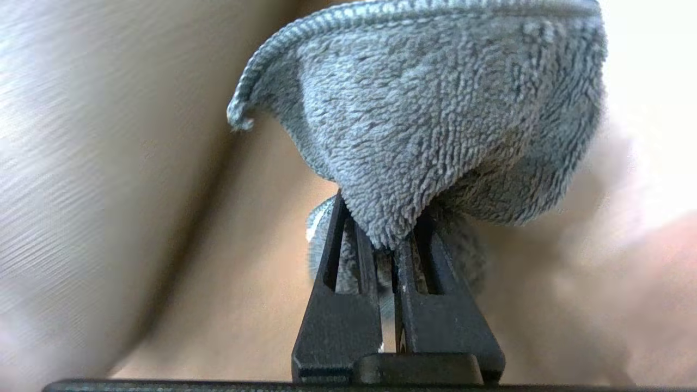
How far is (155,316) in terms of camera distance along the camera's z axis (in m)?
0.387

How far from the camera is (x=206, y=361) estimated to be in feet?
1.153

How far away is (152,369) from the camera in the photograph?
41.0 centimetres

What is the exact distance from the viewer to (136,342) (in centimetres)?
40.1

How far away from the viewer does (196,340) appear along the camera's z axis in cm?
35.9

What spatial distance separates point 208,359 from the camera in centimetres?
35.0
